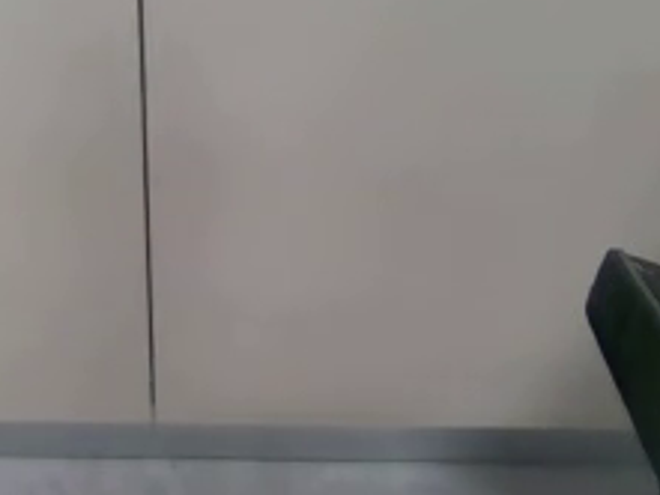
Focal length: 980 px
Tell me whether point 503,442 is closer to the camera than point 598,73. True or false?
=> false
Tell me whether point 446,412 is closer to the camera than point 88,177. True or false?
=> false
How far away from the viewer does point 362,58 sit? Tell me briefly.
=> Roughly 564 millimeters from the viewpoint.
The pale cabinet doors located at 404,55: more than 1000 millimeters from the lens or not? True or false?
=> false
